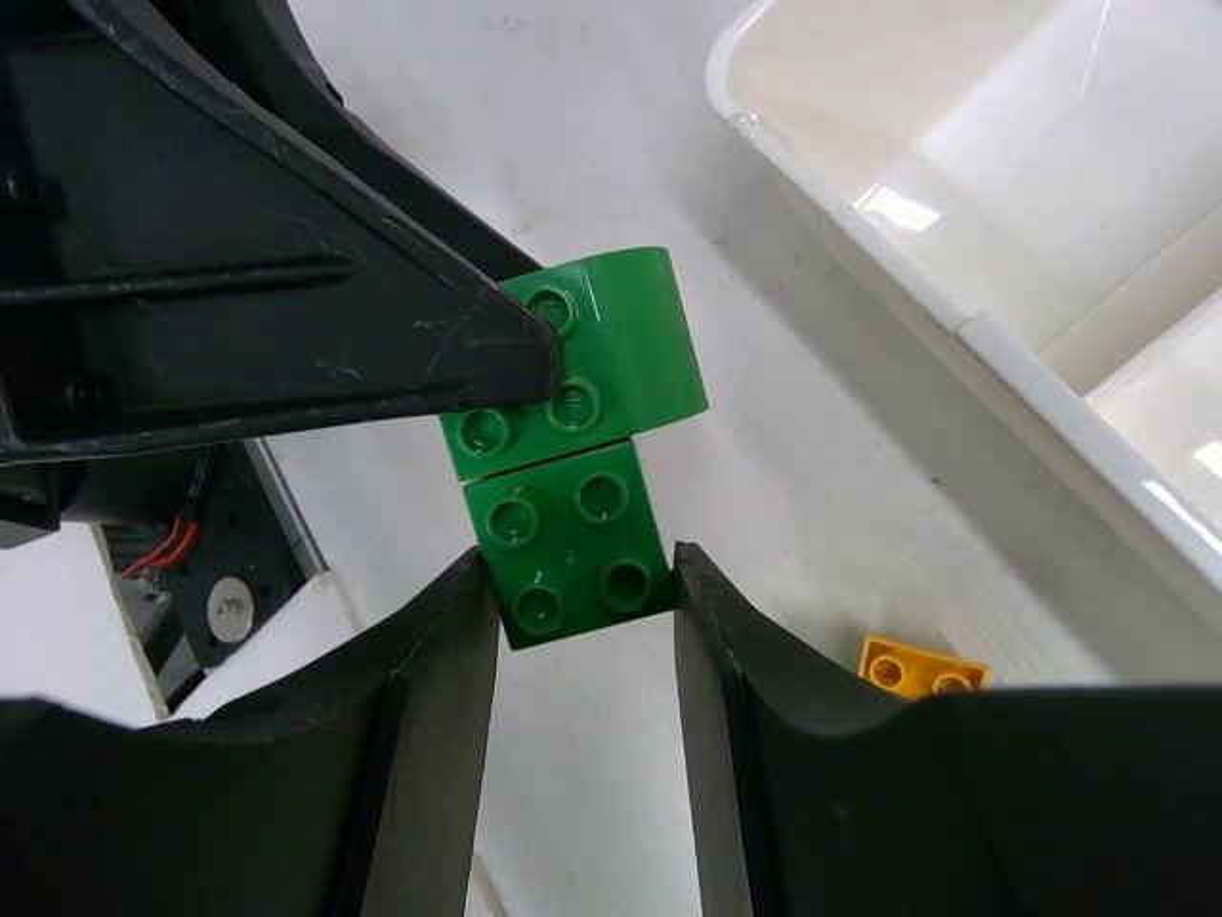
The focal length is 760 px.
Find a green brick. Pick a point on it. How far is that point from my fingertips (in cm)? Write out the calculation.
Where the fingertips would meet: pixel (588, 561), depth ≈ 14.9 cm
Green brick: pixel (566, 530), depth ≈ 13.1 cm
Forward = object depth - fingertip depth = 13.1 - 14.9 = -1.8 cm
Right of the fingertips ≈ -0.3 cm
Down from the fingertips ≈ -0.8 cm
Distance = √(forward² + right² + down²) = √((-1.8)² + (-0.3)² + (-0.8)²) = 2.0 cm
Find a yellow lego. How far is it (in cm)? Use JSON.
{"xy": [913, 673], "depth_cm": 20.0}
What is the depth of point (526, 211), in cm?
30.6
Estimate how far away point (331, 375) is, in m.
0.12
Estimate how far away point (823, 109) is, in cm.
20.5
